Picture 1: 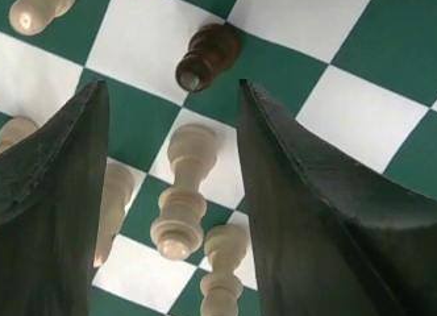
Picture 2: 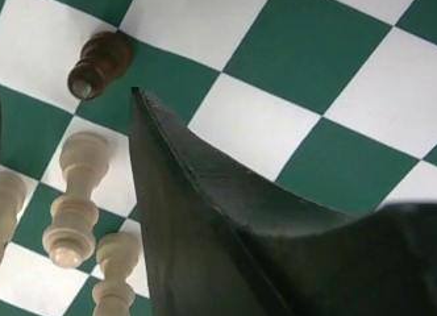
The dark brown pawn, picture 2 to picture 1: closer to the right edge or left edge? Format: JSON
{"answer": "right edge"}
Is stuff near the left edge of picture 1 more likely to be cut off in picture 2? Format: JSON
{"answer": "yes"}
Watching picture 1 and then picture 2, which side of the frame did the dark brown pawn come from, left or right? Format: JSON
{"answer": "right"}
